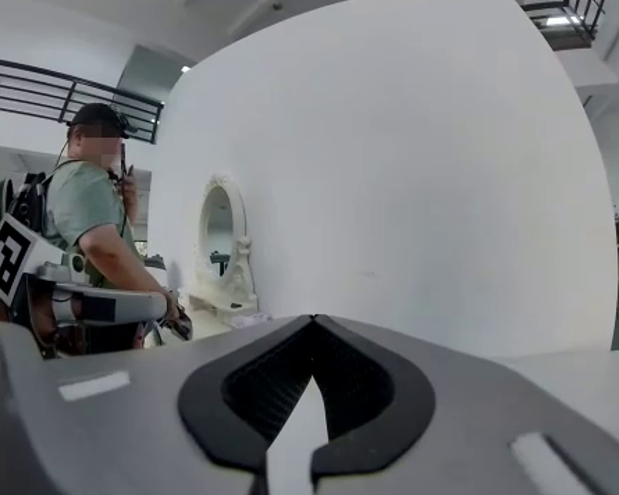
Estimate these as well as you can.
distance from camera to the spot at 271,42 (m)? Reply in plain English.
Roughly 1.010 metres from the viewpoint.
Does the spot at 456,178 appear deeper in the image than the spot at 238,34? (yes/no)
No.
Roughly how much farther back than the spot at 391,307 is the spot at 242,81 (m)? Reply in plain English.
Around 0.533 metres, I think.
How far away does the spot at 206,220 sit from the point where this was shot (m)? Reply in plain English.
1.375 metres from the camera.
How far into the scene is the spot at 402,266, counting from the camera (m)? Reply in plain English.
About 0.632 metres from the camera.
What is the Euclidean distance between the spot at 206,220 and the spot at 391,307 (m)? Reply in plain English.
Around 1.274 metres, point to point.
